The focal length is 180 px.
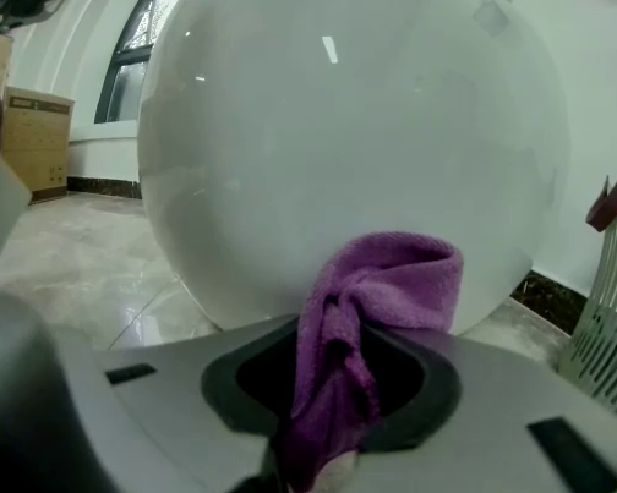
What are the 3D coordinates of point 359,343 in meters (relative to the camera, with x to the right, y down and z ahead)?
(0.024, 0.049, 0.086)

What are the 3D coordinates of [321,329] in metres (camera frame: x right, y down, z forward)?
(0.006, 0.041, 0.089)

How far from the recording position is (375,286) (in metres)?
0.09

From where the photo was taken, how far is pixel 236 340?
0.241ft

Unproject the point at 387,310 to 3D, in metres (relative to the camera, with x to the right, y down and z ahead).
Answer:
(0.039, 0.033, 0.088)

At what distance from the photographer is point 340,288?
9.7cm

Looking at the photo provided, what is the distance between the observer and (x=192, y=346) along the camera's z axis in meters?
0.07

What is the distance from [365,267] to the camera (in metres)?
0.10

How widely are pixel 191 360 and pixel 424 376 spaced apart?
7.7cm

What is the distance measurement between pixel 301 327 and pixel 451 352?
0.216ft

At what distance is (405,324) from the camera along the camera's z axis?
8.6 centimetres

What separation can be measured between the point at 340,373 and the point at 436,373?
0.172 feet

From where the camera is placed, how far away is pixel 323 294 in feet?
0.30

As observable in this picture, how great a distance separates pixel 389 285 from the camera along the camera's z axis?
9.5 centimetres

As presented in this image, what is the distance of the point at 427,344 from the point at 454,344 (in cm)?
1.2

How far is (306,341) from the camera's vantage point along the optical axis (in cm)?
8.6
